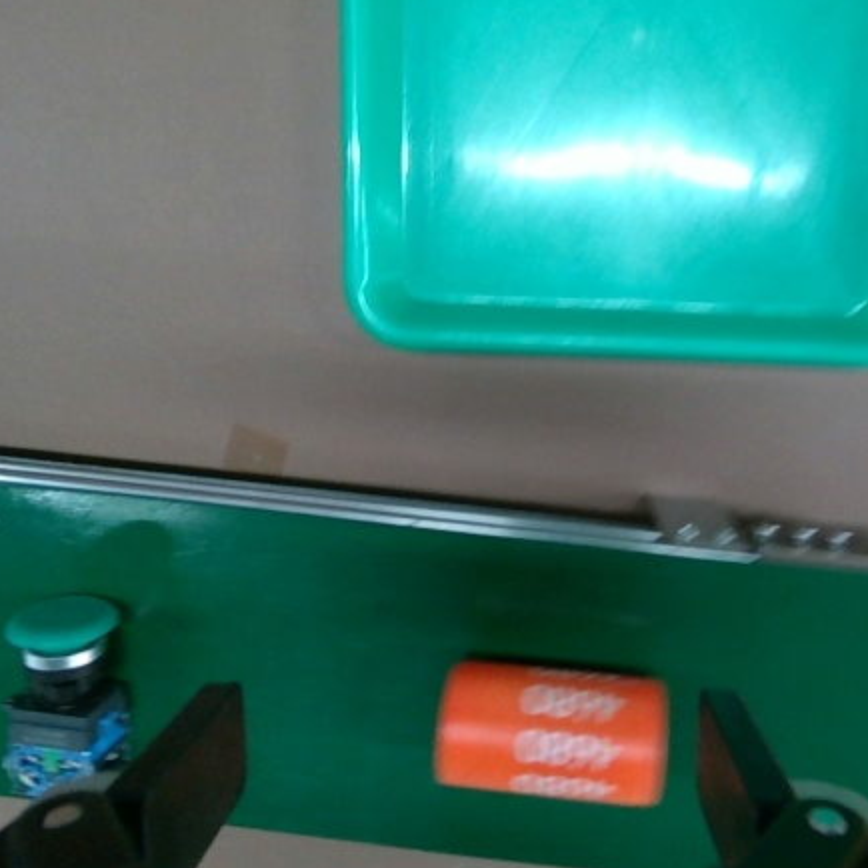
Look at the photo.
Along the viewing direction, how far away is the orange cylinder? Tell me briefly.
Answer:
Looks like 287 millimetres.
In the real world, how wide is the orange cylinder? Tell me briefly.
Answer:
Somewhere near 47 millimetres.
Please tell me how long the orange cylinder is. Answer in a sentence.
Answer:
It's about 86 millimetres long.
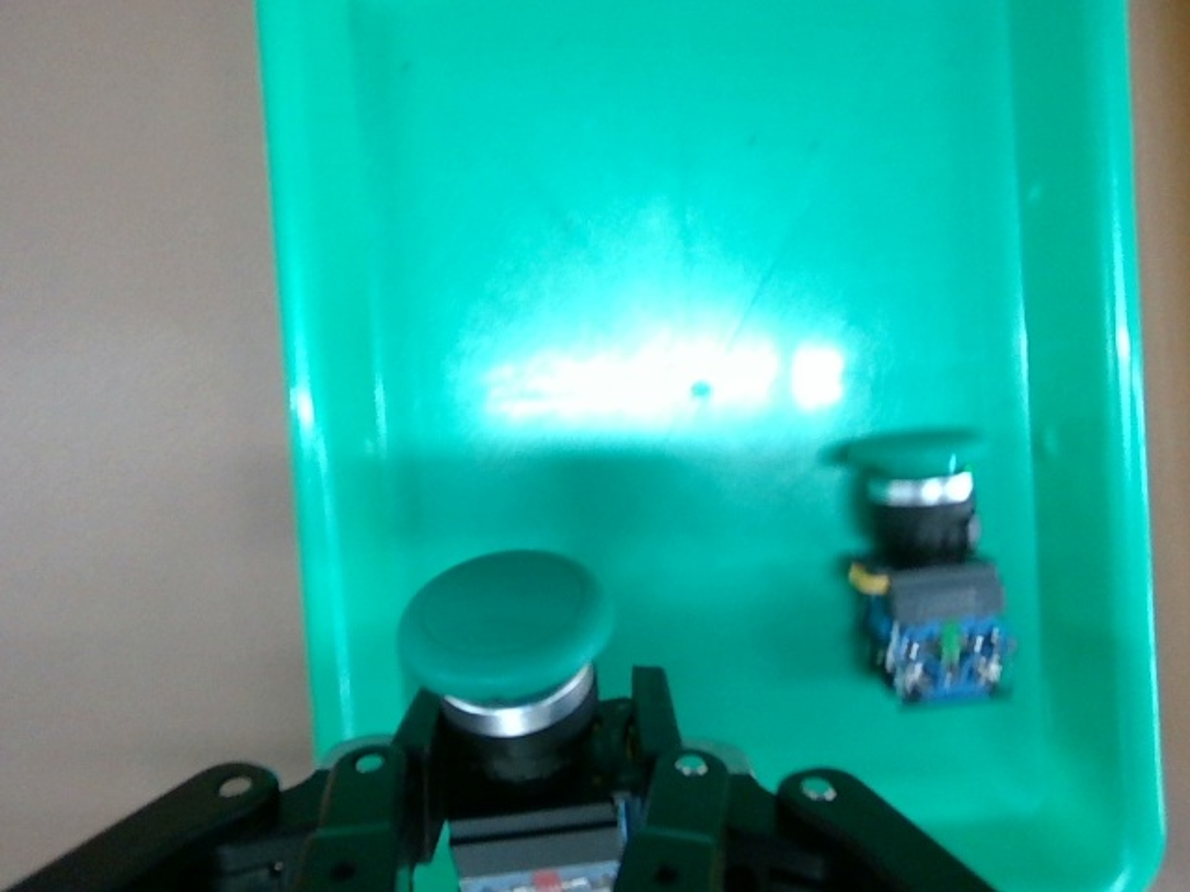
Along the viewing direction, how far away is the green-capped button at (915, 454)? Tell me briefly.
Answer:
Looks like 212 millimetres.
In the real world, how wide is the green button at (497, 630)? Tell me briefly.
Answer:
Somewhere near 37 millimetres.
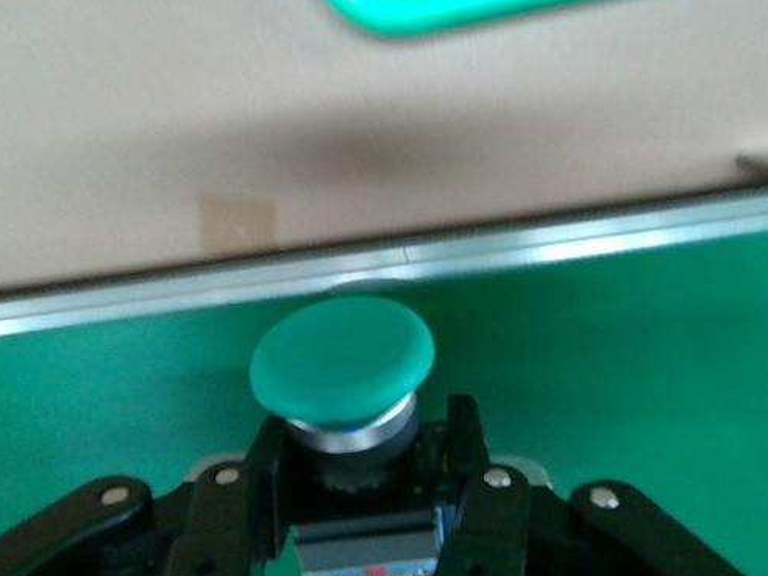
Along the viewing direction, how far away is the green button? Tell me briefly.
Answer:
Looks like 126 millimetres.
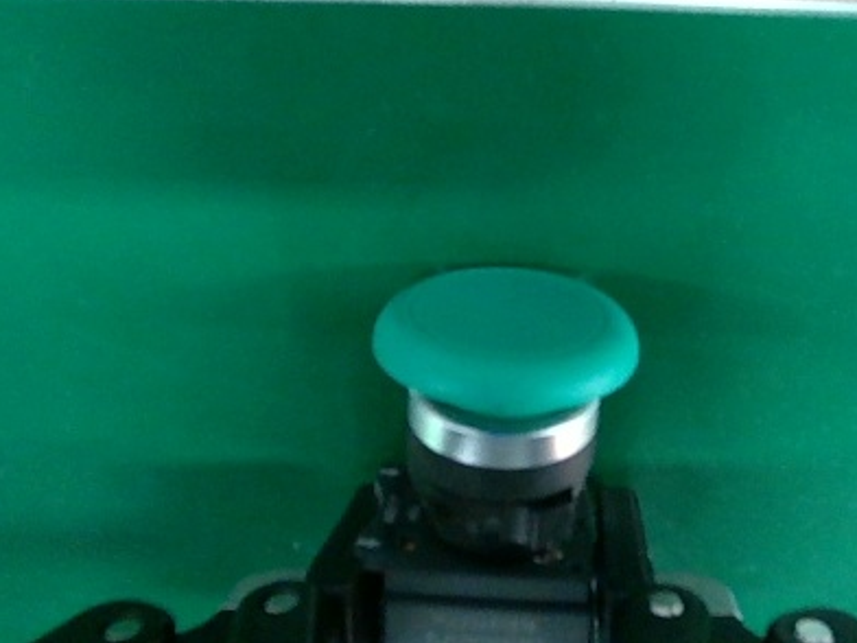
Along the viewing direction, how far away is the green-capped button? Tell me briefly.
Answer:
Looks like 123 millimetres.
